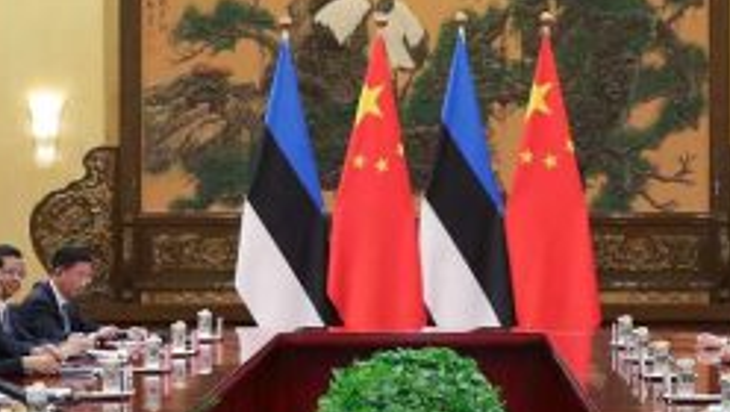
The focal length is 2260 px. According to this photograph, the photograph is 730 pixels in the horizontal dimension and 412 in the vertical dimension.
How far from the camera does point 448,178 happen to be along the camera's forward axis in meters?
12.1

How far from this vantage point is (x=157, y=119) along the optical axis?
48.2ft

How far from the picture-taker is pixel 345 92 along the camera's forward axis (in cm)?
1481

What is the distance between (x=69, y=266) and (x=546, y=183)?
2830 millimetres

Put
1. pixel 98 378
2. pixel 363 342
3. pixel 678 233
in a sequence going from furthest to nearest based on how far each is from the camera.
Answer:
pixel 678 233, pixel 363 342, pixel 98 378

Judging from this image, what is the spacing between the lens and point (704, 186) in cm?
1455

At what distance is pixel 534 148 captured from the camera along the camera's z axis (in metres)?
12.4

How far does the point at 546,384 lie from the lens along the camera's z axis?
10622 mm

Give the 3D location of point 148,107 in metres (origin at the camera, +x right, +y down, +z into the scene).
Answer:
(-1.41, -0.64, 14.71)

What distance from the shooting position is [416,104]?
1480 centimetres

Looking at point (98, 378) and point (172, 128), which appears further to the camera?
point (172, 128)

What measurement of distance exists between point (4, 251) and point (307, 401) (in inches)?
77.8

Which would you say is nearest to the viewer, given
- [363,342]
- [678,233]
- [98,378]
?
[98,378]

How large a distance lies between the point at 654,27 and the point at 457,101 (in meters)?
2.86

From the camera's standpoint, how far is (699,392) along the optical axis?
7.71 m

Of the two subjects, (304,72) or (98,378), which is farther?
(304,72)

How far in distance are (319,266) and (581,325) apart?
1.43m

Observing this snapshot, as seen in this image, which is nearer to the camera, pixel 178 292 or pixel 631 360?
pixel 631 360

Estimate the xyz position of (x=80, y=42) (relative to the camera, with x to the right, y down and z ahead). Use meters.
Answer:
(-1.86, -1.07, 14.79)

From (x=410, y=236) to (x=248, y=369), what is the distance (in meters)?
2.98

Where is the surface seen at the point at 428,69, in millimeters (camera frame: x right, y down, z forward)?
(415, -898, 14797)

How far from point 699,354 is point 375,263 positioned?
2.49m

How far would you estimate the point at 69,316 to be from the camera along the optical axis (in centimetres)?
1099
